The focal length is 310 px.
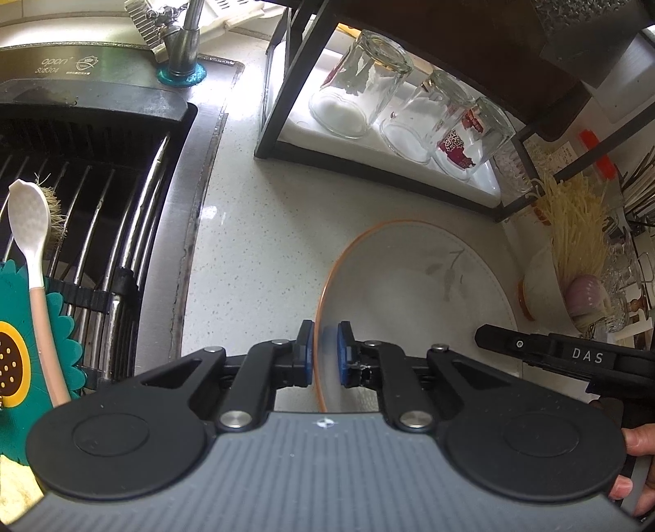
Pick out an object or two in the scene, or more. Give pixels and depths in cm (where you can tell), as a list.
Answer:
- faucet (184, 45): 18.3 cm
- black-framed rack (369, 152): 23.3 cm
- green flower mat (25, 360)
- white plate (412, 295): 21.2 cm
- white spoon (32, 246)
- sink (102, 212): 21.9 cm

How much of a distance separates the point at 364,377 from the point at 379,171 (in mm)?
185

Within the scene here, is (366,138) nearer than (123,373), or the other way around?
(123,373)

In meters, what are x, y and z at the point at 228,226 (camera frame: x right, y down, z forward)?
(-0.061, -0.019, 0.183)

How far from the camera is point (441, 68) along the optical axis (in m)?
0.230

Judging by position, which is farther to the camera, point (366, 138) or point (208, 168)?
point (366, 138)

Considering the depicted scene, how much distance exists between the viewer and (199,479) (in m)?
0.040

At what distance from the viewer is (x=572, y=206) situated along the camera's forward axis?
0.708 feet

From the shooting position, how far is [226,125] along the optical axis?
0.212 meters

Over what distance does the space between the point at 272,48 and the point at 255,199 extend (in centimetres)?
18.3

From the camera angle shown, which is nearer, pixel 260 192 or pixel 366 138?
pixel 260 192

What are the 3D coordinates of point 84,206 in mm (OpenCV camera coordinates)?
(-220, -47, 211)

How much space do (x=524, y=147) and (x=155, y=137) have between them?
380 millimetres

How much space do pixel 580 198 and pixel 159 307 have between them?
353 mm

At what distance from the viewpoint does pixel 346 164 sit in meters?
0.233

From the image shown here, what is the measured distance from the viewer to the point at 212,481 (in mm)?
40

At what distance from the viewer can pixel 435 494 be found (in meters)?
0.037

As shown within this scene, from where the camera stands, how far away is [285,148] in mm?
210
